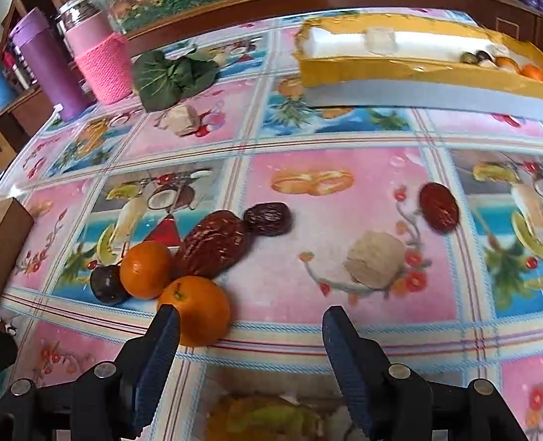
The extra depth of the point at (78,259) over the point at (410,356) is 8.4cm.
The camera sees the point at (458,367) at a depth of 10.8cm.
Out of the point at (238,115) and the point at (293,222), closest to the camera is the point at (293,222).
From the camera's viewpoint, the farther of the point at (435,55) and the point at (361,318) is the point at (435,55).
